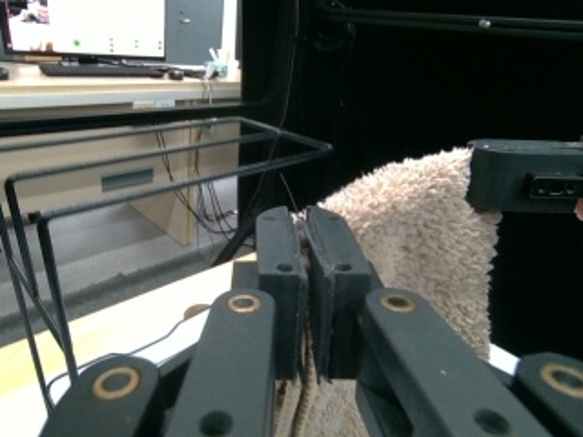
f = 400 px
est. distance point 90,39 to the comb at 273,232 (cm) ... Not in view.
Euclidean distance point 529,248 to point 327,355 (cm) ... 130.4
